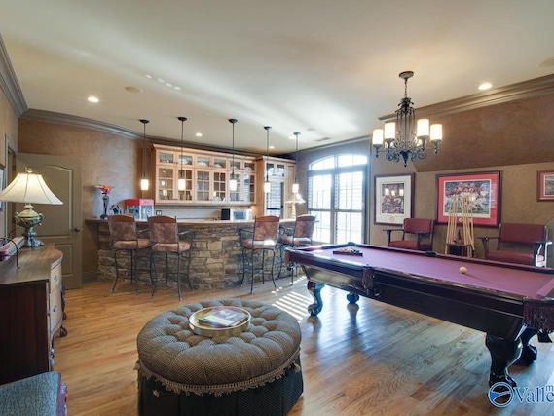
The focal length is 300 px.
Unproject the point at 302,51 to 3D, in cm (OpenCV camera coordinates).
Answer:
(24, -147, 280)

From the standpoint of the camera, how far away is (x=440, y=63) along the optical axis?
3059 mm

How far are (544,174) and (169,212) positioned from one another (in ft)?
21.5

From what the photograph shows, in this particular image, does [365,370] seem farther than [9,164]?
No

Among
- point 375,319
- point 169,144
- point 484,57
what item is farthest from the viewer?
point 169,144

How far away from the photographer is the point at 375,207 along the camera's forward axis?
6250 mm

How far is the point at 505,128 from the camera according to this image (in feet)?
13.2

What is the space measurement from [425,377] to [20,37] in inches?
174

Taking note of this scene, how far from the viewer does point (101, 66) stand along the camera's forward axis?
3.10 m

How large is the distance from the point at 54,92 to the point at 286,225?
391 cm

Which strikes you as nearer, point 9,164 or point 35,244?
point 35,244

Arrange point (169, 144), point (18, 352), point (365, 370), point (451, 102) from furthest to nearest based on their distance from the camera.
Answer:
1. point (169, 144)
2. point (451, 102)
3. point (365, 370)
4. point (18, 352)

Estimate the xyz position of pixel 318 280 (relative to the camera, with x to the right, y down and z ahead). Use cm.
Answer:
(46, 80, 330)

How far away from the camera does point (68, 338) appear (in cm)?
287

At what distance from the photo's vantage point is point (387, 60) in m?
2.99

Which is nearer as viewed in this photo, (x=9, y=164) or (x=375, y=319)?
(x=375, y=319)

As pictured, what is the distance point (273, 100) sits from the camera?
4.11m

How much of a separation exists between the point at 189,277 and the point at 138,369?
276 cm

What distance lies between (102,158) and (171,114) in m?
1.68

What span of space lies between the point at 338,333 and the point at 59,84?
4300mm

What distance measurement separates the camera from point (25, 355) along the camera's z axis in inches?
66.6

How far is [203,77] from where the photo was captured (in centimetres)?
337

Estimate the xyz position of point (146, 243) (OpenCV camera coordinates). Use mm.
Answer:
(-1906, 511, 4305)
